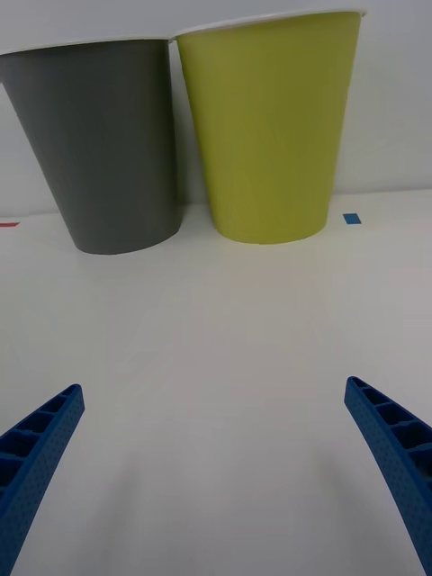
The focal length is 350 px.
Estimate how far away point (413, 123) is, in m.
0.508
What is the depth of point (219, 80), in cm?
34.7
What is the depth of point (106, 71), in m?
0.340
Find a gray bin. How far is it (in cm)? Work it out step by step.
Location: (103, 135)
Edge pixels: (83, 44), (98, 253)
Apparent size = sqrt((98 - 83)**2 + (253 - 44)**2) = 210 px
Actual size ~ 23.0 cm
Depth = focal length * actual size / apparent size = 350 * 23.0 / 210 = 38.3 cm
